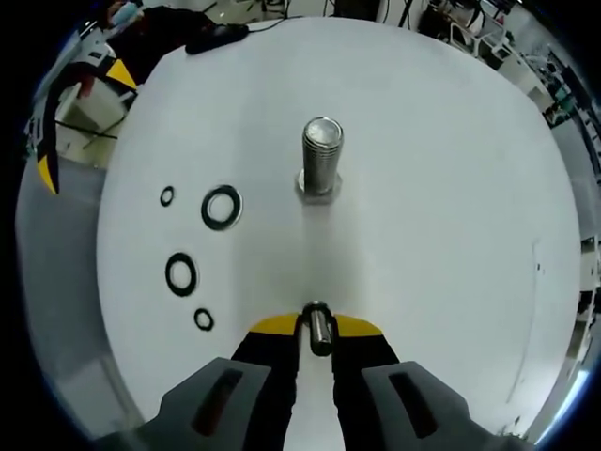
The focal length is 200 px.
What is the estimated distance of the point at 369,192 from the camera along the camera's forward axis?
5.59 inches

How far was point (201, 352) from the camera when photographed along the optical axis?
12.2 cm

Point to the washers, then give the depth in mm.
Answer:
[221, 208], 141 mm

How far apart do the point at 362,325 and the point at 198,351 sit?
0.132m

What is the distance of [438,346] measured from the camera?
120 millimetres

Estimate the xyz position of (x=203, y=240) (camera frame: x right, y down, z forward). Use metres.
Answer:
(-0.079, 0.008, 0.137)

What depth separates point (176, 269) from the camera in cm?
13.3

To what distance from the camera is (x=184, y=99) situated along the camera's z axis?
0.539ft

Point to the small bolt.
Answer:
(318, 322)

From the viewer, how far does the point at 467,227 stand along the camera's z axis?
137 millimetres

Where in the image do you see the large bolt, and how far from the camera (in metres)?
(321,158), 0.088 metres

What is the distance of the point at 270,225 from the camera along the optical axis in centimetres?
13.9

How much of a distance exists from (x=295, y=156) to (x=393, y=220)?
0.089m

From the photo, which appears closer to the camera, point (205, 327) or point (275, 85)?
point (205, 327)

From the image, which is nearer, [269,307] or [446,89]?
[269,307]

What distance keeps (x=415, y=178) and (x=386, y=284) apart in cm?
8.8

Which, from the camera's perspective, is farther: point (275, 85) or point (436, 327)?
point (275, 85)

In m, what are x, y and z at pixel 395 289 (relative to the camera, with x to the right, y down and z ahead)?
(0.064, 0.044, 0.130)

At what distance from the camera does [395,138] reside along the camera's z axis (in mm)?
151

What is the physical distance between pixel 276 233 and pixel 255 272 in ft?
0.103
